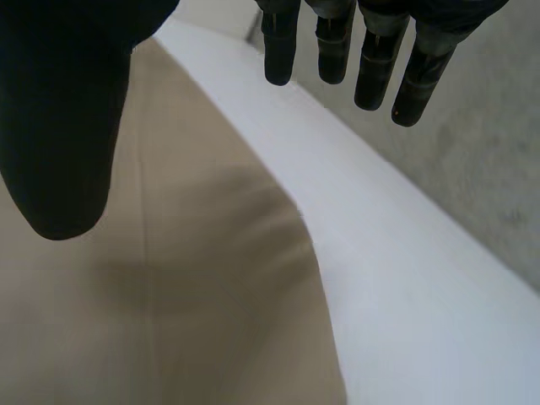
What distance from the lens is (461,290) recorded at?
0.46 meters

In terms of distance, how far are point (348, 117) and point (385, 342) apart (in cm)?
54.8

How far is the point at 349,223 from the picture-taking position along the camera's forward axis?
468 millimetres

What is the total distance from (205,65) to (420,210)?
51.1 cm

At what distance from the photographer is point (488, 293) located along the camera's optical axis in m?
0.49

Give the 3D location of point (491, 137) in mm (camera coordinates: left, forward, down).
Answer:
(-398, 583, -110)

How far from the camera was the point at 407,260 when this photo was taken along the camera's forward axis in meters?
0.46

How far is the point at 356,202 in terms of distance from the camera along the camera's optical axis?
0.52 metres

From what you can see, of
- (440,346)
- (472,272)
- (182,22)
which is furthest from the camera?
(182,22)

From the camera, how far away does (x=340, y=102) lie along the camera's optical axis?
2.548 ft

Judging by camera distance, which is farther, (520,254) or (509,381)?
(520,254)

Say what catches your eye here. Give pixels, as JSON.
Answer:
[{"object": "cloth", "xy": [170, 288]}]

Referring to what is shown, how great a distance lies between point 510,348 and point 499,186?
11.29 inches

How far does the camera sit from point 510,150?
0.57 meters

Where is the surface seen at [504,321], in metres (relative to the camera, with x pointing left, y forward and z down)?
(-0.330, 0.456, 0.170)

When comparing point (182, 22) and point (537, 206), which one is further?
point (182, 22)

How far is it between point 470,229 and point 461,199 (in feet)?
0.19

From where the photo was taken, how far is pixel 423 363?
34.0cm
